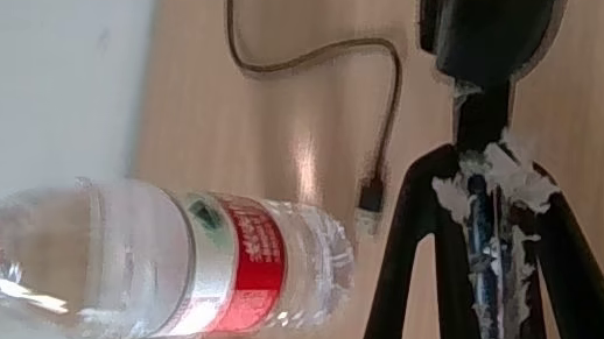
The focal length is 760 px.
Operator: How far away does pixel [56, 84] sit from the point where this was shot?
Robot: 50 centimeters.
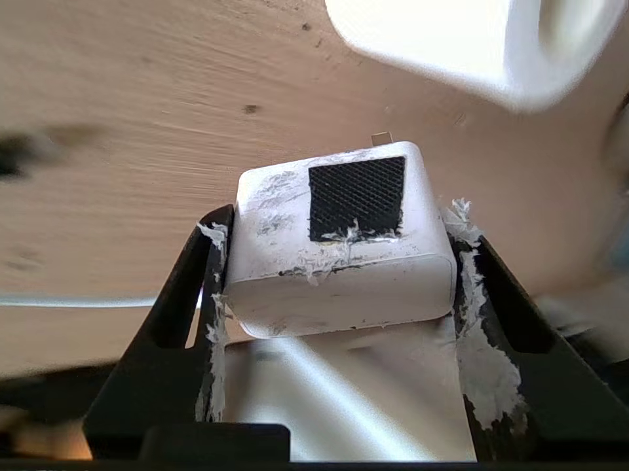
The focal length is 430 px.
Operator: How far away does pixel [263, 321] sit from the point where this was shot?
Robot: 12 centimeters.
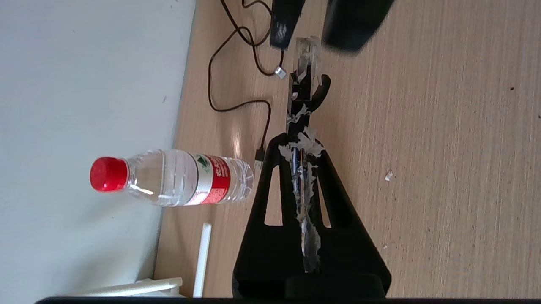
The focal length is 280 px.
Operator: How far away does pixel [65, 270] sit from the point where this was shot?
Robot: 38 centimeters.
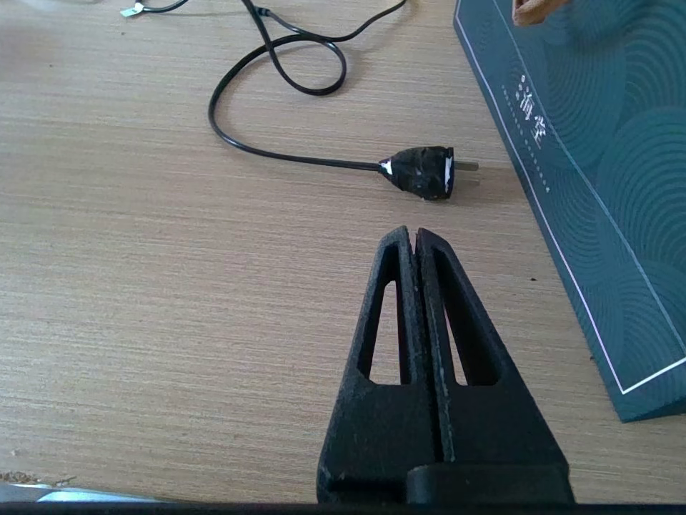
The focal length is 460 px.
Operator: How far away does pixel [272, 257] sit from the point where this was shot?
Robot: 25 centimeters.
